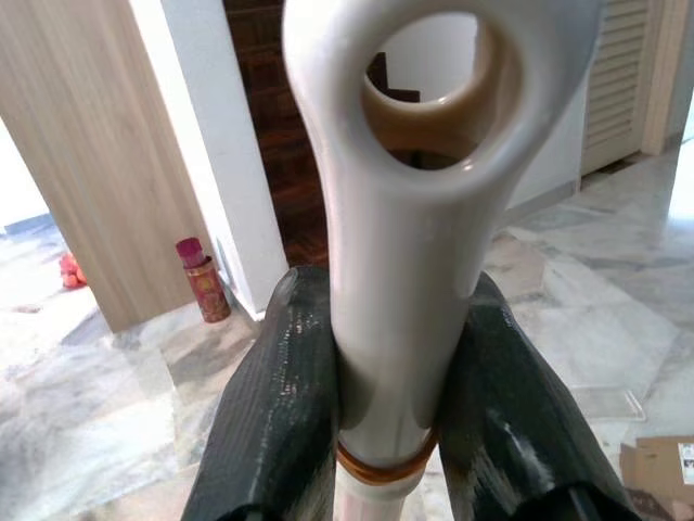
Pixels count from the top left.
> Is the gap between the camera and the red canister seen at column 204, row 279 smaller than 3 m? Reply YES or NO.
YES
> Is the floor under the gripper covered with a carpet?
No, it is a bare, marble-look floor.
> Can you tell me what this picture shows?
A gripper with two black fingers holds a glossy white handle with a hole in its end, above a marble-look floor with a red canister, a cardboard box and doorways around it.
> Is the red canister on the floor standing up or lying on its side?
It is standing upright on the floor.
> 0.8 m: is the point at column 18, row 110 farther than that from the camera? Reply YES or NO.
YES
